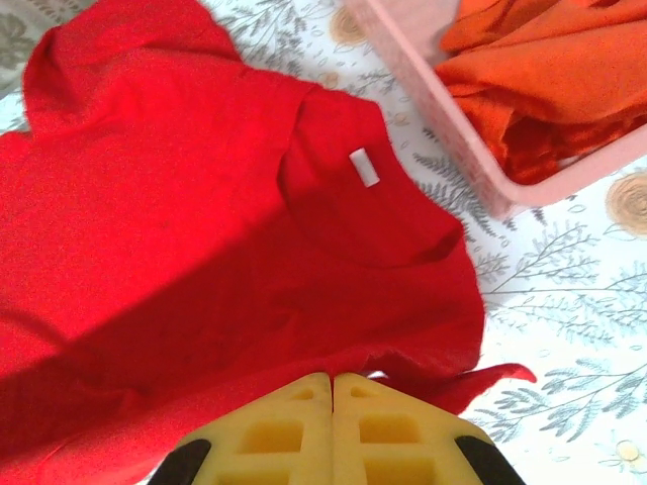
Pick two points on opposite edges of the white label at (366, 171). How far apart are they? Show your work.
Actual span ≈ 2.6 cm
Opposite edges: (355, 151), (373, 184)
Span in pixels = √((373 - 355)² + (184 - 151)²) = 38 px
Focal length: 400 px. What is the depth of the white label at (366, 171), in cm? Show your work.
Depth = focal length × actual span / span in pixels = 400 × 2.6 / 38 = 27.4 cm
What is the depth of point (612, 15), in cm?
16.9
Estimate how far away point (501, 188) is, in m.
0.175
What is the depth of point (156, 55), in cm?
31.6
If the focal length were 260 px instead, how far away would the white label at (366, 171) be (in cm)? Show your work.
Depth = focal length × actual span / span in pixels = 260 × 2.6 / 38 = 17.8 cm
